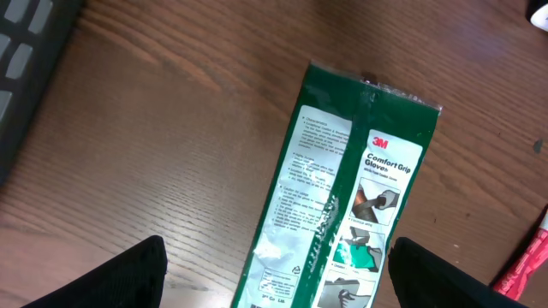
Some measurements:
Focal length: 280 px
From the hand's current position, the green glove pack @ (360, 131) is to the right.
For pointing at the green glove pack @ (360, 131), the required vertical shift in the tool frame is down.
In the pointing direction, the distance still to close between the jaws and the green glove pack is 17.5 centimeters.
